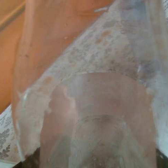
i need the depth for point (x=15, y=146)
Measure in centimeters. 36.4 centimeters
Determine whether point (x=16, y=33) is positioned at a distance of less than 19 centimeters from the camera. no
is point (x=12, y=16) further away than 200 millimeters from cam yes
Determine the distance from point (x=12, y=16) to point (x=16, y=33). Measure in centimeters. 5.3 centimeters
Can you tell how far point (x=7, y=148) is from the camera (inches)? 14.8 inches
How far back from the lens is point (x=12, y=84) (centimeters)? 52.4 centimeters
